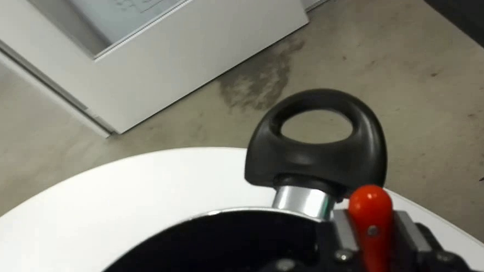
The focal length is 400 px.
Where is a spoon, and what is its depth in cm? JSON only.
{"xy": [370, 206], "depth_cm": 15.9}
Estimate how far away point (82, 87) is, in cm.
155.4
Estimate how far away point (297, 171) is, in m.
0.213
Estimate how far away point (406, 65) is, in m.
1.237
